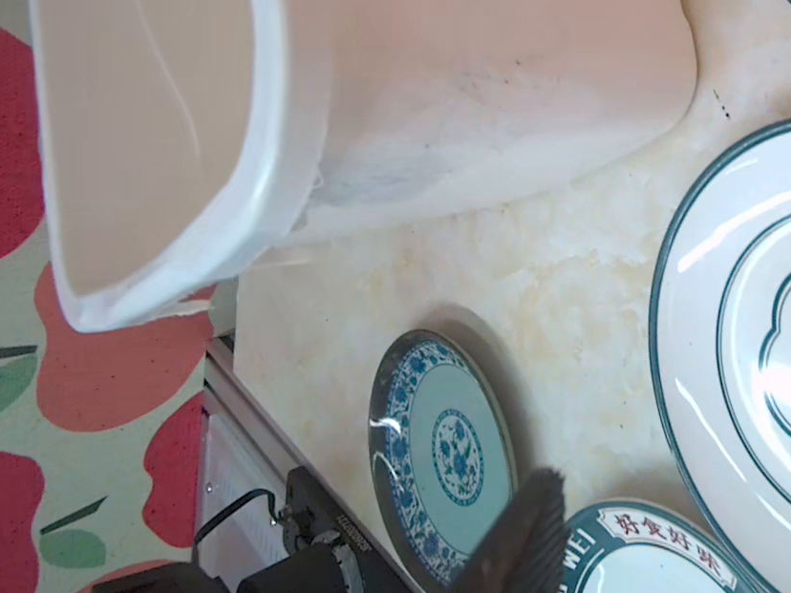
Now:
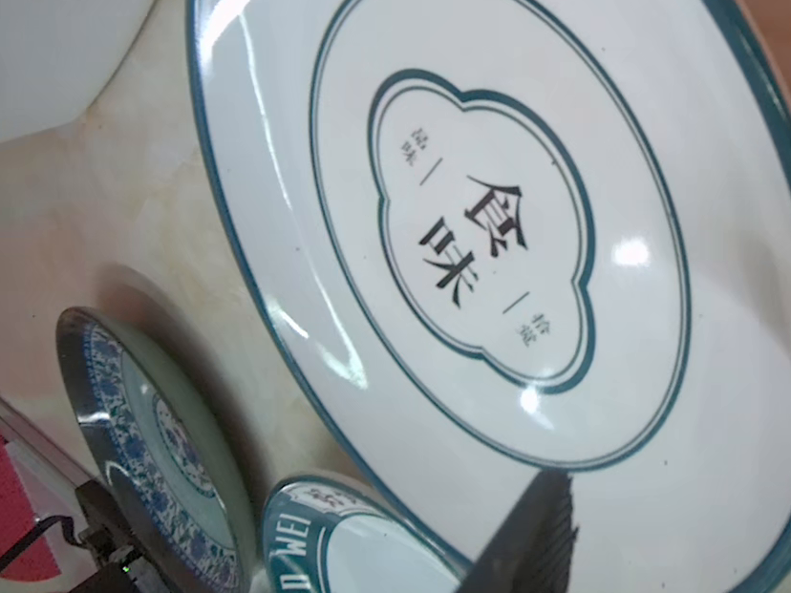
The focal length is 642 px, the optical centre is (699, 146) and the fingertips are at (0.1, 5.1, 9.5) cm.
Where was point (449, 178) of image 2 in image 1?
out of view
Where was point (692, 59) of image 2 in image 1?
out of view
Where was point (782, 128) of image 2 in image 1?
out of view
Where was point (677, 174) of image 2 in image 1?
out of view
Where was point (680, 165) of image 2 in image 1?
out of view
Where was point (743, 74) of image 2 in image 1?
out of view
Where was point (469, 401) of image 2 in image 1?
out of view
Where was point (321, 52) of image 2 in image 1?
[763, 233]
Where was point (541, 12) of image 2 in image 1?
out of view
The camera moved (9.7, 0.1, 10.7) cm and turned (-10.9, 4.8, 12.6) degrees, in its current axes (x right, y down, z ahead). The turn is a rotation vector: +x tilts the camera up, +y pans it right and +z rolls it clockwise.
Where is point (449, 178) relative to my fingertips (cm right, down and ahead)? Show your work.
Match in image 1: out of view, so can't triangulate
Estimated depth ≈ 15.0 cm
Right of the camera = (x - centre x) · depth / focal length = (449 - 699) · 15.0 / 642 = -5.8 cm
Down from the camera = (y - centre y) · depth / focal length = (178 - 146) · 15.0 / 642 = 0.7 cm
From the fingertips = (right, down, depth) - fingertips = (-5.8, 0.7, 15.0) - (0.1, 5.1, 9.5) = (-5.9, -4.4, 5.5) cm
Between the fingers? no
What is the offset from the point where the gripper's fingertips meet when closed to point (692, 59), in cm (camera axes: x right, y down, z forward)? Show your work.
Match in image 1: out of view, so can't triangulate
Estimated depth ≈ 10.5 cm
Right of the camera = (x - centre x) · depth / focal length = (692 - 699) · 10.5 / 642 = -0.1 cm
Down from the camera = (y - centre y) · depth / focal length = (59 - 146) · 10.5 / 642 = -1.4 cm
From the fingertips = (right, down, depth) - fingertips = (-0.1, -1.4, 10.5) - (0.1, 5.1, 9.5) = (-0.2, -6.5, 1.0) cm
Between the fingers? no
